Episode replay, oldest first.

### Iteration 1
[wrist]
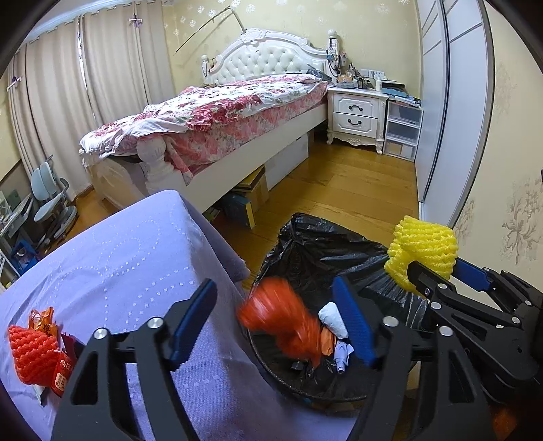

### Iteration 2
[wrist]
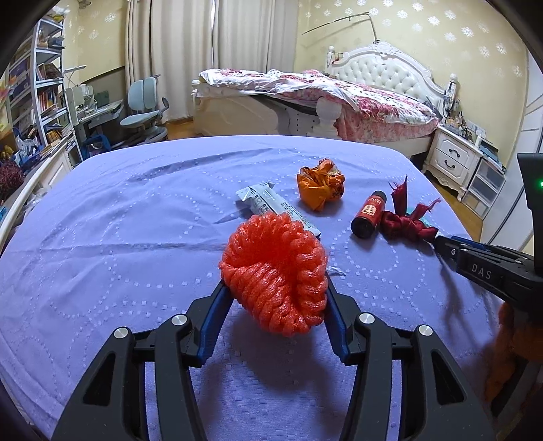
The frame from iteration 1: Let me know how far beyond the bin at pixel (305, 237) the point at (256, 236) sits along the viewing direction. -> Approximately 67.8 centimeters
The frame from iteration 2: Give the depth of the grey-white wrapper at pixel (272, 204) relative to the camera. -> Approximately 18.2 centimeters
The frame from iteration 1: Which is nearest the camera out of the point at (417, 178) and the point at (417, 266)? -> The point at (417, 266)
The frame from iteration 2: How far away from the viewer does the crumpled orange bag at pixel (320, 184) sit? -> Approximately 20.5 centimeters
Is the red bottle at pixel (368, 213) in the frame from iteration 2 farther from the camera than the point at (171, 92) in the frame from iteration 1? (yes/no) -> No
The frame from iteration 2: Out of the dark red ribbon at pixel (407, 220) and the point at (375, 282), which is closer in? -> The point at (375, 282)
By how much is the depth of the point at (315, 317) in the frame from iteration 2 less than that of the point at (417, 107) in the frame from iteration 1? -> 108.5 centimeters
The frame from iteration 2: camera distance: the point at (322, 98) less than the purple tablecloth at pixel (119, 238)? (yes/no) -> No
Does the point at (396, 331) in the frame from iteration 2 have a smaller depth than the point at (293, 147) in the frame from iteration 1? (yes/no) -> Yes
